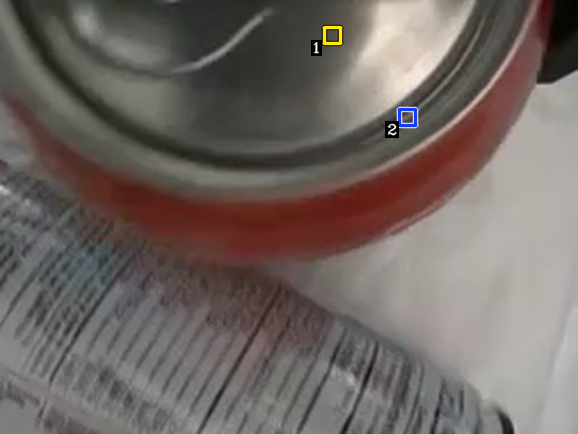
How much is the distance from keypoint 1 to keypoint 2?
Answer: roughly 1 centimetre
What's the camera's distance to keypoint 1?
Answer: roughly 7 centimetres
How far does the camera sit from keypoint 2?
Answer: roughly 7 centimetres
